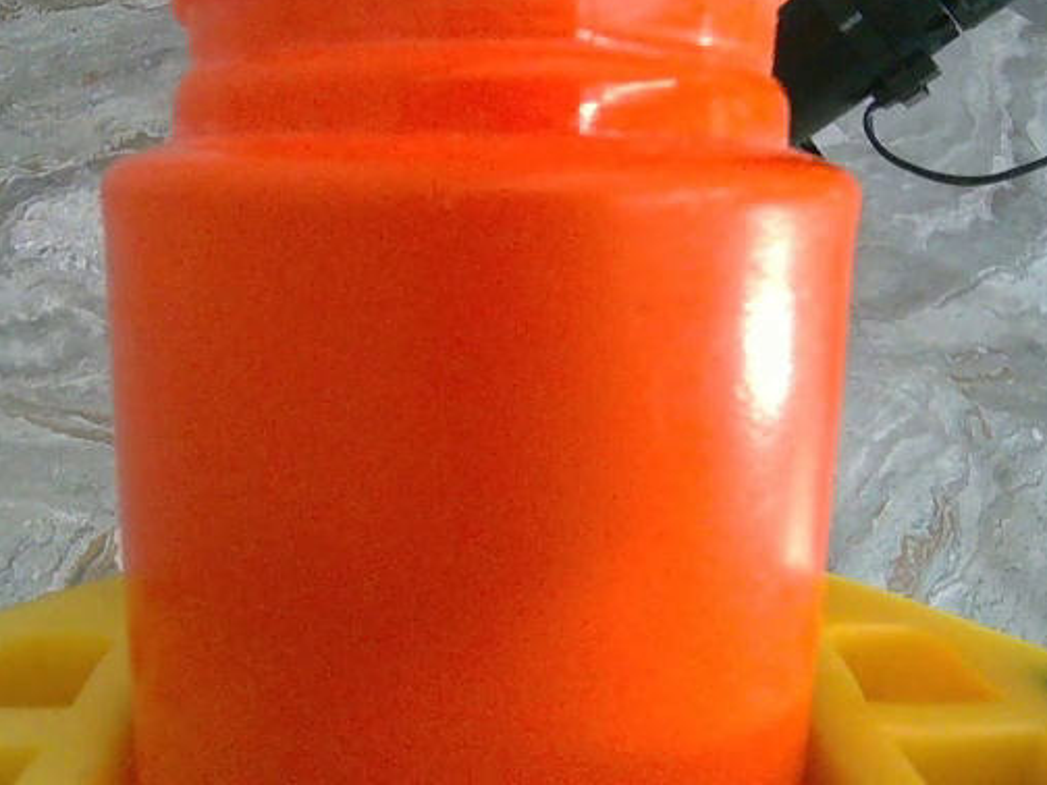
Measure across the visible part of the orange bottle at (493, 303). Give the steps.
Real size ~ 4.9 cm
Opposite edges: (111, 303), (846, 303)
Apparent size = 846 - 111 = 735 px
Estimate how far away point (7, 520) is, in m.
0.24
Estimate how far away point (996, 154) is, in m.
0.44
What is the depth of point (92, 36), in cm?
33.7
